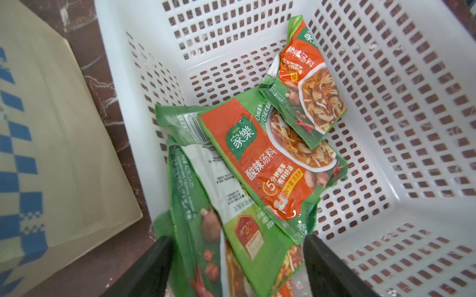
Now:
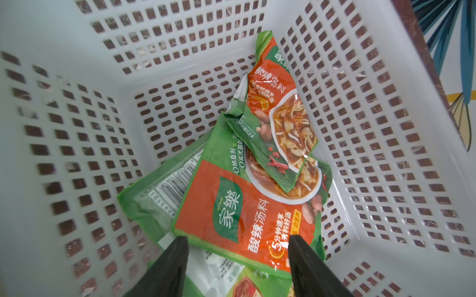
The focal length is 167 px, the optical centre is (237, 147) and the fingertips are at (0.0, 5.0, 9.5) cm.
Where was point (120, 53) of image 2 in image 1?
[183, 41]
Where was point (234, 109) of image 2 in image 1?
[267, 80]
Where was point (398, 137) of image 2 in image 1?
[445, 102]
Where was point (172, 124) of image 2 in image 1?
[218, 97]
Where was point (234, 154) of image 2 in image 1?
[261, 108]
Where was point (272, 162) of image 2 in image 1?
[299, 122]
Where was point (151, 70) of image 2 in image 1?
[202, 56]
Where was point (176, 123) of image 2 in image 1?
[221, 96]
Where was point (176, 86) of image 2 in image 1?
[220, 68]
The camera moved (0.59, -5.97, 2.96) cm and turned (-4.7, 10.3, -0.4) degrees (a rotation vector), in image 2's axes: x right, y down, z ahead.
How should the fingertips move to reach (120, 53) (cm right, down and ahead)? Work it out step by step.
Match in image 1: (183, 41)
Lens distortion: small, but non-square pixels can throw off triangulation
Estimated depth: about 15.2 cm
Right of the camera: about -10.8 cm
Down from the camera: about -8.1 cm
Offset = (right, down, depth) - fingertips = (-10.8, -8.1, 15.2) - (0.0, 5.0, 9.5) = (-10.8, -13.1, 5.7) cm
Would the fingertips close on that exact spot? no
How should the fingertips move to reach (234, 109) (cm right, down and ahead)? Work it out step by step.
Match in image 1: (267, 80)
Lens distortion: small
Corrected for the turn = (267, 80) rotated by (4.7, -10.3, 0.4) degrees = (238, 65)
Parallax in y = 65 - 109 = -44 px
Pixels from centre = 65 - 147 = -82 px
Depth = (focal length * move down - pixels from centre * move ahead) / parallax = (167 * (-5.97) - (-82) * 2.96) / (-44) = (-996.99 - (-242.72)) / (-44) = -754.27 / (-44) = 17.1 cm
Right of the camera: about -0.3 cm
Down from the camera: about -3.7 cm
Offset = (right, down, depth) - fingertips = (-0.3, -3.7, 17.1) - (0.0, 5.0, 9.5) = (-0.3, -8.7, 7.6) cm
Would the fingertips close on that exact spot? no
